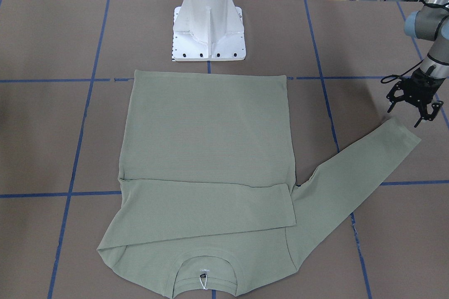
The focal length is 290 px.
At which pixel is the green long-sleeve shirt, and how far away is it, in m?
(213, 206), 0.808 m
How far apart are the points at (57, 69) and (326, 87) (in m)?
0.932
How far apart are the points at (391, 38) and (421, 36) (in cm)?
27.7
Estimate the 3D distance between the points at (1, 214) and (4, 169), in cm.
13.2
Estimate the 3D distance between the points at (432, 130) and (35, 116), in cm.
129.5
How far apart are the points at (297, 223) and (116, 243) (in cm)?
48.8
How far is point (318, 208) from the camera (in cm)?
82.1
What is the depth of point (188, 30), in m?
1.049
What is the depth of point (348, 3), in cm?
119.4
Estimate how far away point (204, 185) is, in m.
0.829
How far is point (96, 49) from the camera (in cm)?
102.6
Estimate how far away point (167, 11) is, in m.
1.123
